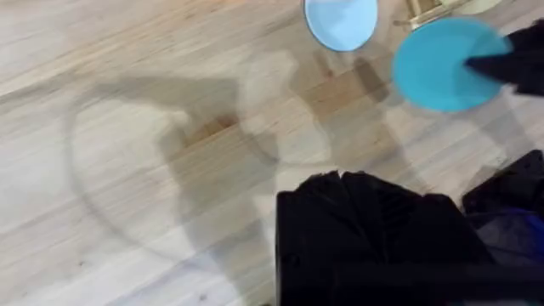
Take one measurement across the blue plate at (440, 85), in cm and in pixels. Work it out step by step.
True size ≈ 10.1 cm
Edges: (437, 110), (462, 18)
Size in the image = √((462 − 437)² + (110 − 18)²) = 95 px
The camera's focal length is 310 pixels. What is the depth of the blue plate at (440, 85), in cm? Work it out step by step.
Depth = focal length × true size ÷ size in the image = 310 × 10.1 ÷ 95 = 33.0 cm
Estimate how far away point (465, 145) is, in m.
0.544
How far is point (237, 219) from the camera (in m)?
0.437
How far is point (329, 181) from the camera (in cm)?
18.0
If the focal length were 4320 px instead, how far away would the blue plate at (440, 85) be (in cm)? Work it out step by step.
Depth = focal length × true size ÷ size in the image = 4320 × 10.1 ÷ 95 = 459.3 cm
